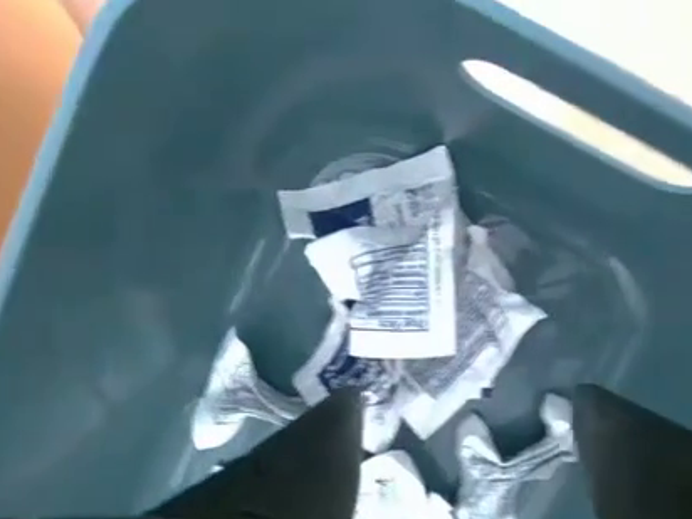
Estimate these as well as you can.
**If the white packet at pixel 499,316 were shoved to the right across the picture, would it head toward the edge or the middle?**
the edge

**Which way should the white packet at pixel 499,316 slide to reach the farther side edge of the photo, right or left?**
left

